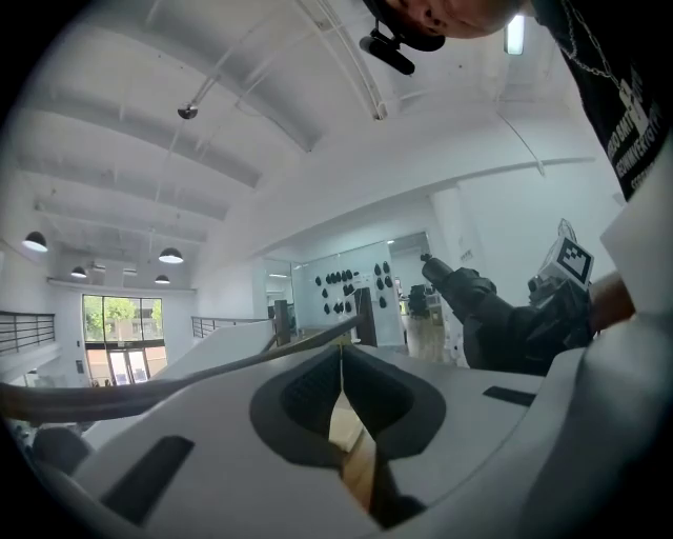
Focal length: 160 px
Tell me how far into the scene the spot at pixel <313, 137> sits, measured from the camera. In this image, the depth of the spot at pixel <313, 137> is roughly 6.5 feet.
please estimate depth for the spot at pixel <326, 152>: The spot at pixel <326, 152> lies at roughly 6.4 feet from the camera.
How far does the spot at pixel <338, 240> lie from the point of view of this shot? Looking through the camera, the spot at pixel <338, 240> is about 12.4 feet away.
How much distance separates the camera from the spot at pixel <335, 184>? The camera depth at the spot at pixel <335, 184> is 5.9 feet.
